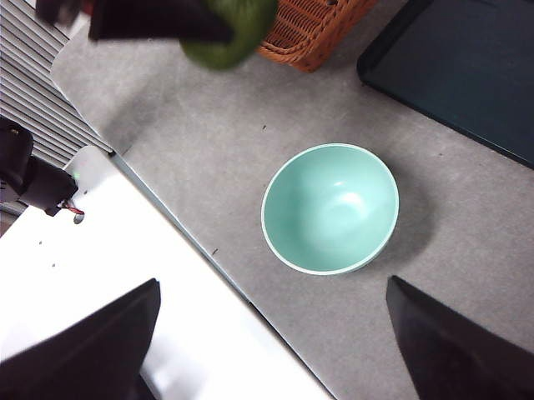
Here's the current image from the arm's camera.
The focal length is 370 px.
the teal bowl width estimate (cm) = 11.7
which farther the green avocado or the teal bowl = teal bowl
